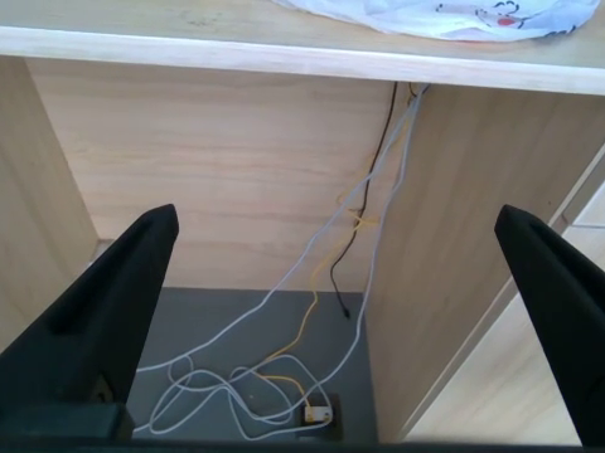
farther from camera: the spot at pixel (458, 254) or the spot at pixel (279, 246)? Between the spot at pixel (458, 254) and the spot at pixel (279, 246), the one lying at greater depth is the spot at pixel (279, 246).
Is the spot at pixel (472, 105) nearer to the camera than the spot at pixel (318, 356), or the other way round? Of the spot at pixel (318, 356) and the spot at pixel (472, 105), the lower depth value goes to the spot at pixel (472, 105).
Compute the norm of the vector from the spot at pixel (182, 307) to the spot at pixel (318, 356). The 3D distance between the spot at pixel (182, 307) and the spot at pixel (318, 356) comes to 42.9 centimeters.
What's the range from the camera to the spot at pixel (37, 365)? Relative to the camera, the spot at pixel (37, 365) sits at a depth of 7.4 centimeters.
